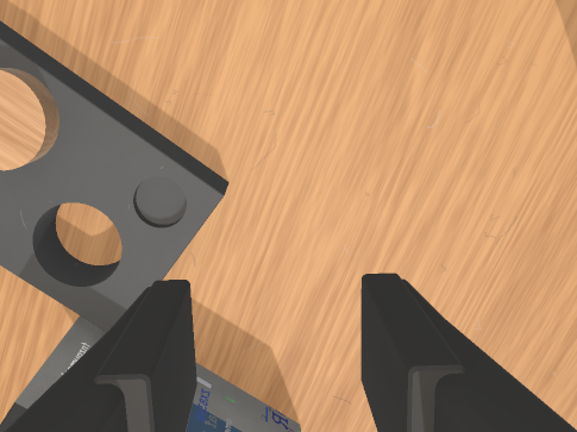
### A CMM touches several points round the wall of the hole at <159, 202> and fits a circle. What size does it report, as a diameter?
2.6 cm.

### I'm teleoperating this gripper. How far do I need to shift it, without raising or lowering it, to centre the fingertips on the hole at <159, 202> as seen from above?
5.7 cm.

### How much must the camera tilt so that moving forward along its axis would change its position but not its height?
73 deg.

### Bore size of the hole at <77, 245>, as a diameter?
4.5 cm.

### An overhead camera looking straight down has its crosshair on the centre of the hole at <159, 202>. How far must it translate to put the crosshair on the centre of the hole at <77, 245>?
4.8 cm.

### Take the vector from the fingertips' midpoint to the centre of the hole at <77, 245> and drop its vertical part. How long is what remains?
10.4 cm.

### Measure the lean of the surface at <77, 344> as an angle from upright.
0 deg.

